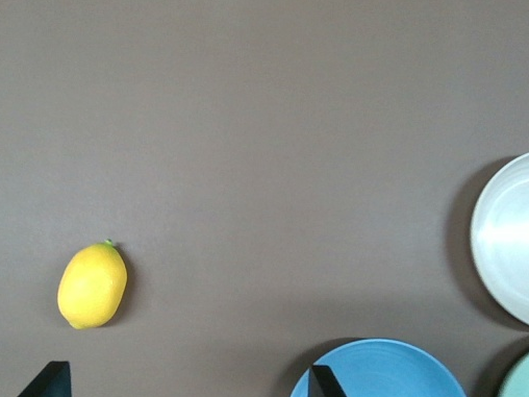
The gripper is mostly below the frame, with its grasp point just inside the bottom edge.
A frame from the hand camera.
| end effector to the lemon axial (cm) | 22 |
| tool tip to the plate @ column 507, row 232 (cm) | 43 |
